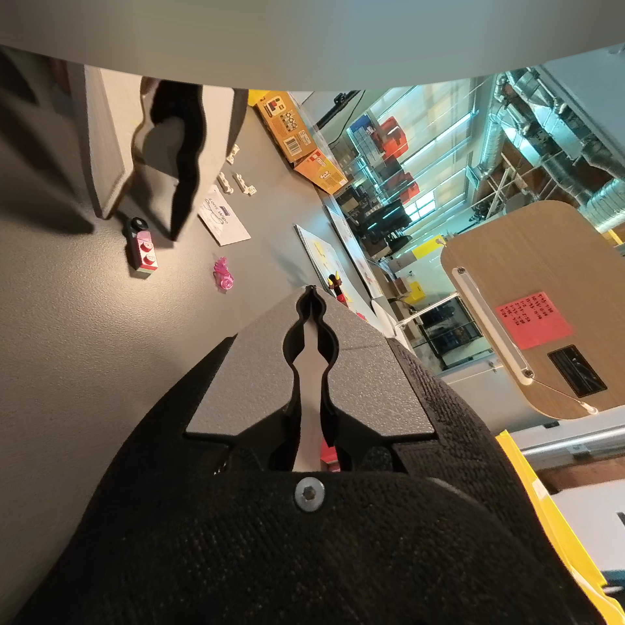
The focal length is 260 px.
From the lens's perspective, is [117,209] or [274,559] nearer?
[274,559]

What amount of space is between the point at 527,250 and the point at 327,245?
1.149ft

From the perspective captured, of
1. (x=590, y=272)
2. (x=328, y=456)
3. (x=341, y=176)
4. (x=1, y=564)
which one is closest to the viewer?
(x=1, y=564)

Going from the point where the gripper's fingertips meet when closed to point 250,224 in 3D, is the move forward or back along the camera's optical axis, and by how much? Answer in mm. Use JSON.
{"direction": "forward", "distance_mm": 109}

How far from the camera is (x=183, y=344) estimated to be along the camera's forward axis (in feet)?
0.450

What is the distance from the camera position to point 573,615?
40 mm

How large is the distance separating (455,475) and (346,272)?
439mm

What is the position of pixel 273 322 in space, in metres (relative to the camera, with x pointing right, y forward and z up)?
(-0.015, 0.104, -0.004)

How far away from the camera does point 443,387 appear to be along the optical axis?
7.7 centimetres

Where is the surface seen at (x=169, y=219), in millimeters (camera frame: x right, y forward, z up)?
(-94, 173, 62)

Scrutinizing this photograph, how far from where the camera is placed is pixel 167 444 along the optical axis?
0.063 meters

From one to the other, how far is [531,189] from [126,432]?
21.657 feet

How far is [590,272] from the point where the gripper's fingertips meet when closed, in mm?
524

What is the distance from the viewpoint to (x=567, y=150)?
296.2cm

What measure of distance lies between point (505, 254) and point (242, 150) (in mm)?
465

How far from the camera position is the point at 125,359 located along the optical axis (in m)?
0.112

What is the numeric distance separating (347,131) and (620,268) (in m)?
3.807

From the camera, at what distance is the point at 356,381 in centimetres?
7.9

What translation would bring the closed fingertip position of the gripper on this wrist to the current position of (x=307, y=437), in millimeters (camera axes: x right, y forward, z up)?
(-3, 28, -100)

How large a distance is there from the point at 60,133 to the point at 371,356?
7.57 inches

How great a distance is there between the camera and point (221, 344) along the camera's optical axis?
94 mm

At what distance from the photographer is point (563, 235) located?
1.474ft

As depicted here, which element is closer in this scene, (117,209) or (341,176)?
(117,209)

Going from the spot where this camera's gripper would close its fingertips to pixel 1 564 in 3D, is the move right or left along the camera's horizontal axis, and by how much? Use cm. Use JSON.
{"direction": "left", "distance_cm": 7.8}

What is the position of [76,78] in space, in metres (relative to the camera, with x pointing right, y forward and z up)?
(-0.094, 0.104, 0.093)

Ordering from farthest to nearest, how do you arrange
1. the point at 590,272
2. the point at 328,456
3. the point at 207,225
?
the point at 590,272 → the point at 207,225 → the point at 328,456

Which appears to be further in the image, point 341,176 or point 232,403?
point 341,176
